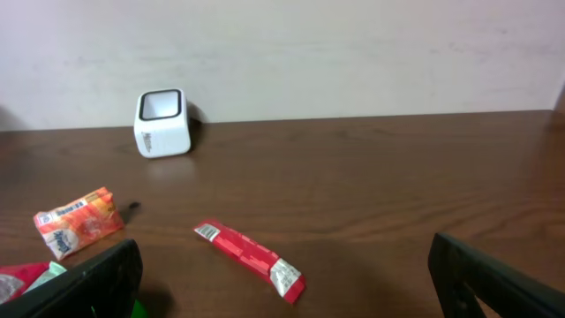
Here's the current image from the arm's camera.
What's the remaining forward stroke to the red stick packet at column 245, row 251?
151mm.
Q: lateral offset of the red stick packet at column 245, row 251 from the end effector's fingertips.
35mm to the left.
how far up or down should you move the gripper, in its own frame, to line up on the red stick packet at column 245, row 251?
134mm down.
